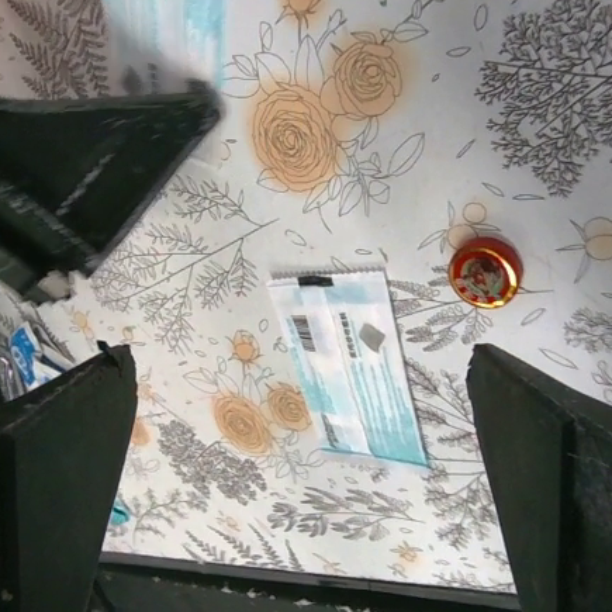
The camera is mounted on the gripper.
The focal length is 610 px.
(1) Looking at the small red cap, how wide is it (meters)? Digits only.
Solution: 0.025
(2) I want to know how far the small red cap is from the camera. Use meters. Digits only.
Solution: 0.216
